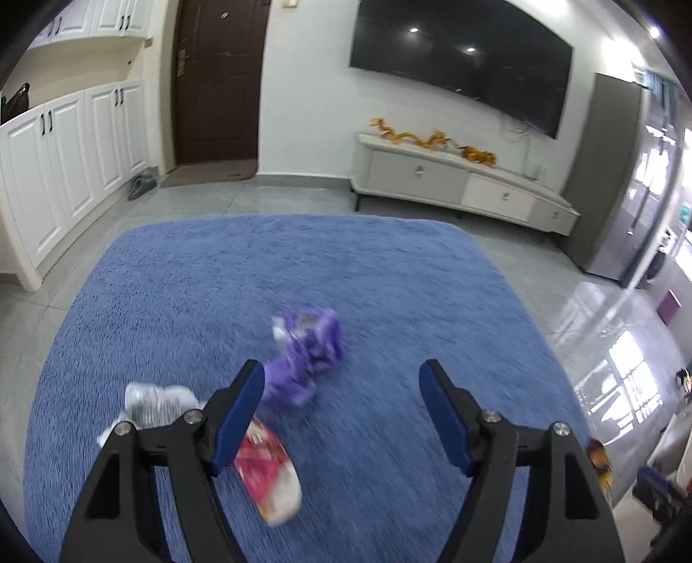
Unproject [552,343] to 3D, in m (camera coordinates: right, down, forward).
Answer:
(0.925, 0.227, 0.888)

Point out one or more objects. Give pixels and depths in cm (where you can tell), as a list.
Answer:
- black TV [459,61]
- crumpled white wrapper [152,401]: 12.0 cm
- blue cloth [389,277]: 29.7 cm
- purple wrapper [305,353]: 18.1 cm
- low white cabinet [459,186]: 136.4 cm
- dark door [216,82]: 148.5 cm

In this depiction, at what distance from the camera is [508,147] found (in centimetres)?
139.7

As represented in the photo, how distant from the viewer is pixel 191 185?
1601 millimetres

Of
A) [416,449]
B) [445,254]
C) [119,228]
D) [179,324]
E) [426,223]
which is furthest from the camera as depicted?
[119,228]

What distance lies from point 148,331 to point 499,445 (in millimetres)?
271

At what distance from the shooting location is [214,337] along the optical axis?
0.695ft

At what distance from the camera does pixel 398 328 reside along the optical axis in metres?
0.246

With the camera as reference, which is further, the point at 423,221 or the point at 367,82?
the point at 367,82

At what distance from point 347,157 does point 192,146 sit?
1.493m

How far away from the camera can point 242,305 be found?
0.243 metres

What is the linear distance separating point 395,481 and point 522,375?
0.169 metres

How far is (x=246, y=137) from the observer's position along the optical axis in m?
1.861

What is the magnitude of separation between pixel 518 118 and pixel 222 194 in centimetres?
203.7

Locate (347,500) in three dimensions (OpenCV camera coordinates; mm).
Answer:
(4, 134, 132)

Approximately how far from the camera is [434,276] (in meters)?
0.309

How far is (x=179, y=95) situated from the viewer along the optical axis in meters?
1.483

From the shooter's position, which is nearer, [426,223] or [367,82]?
[426,223]
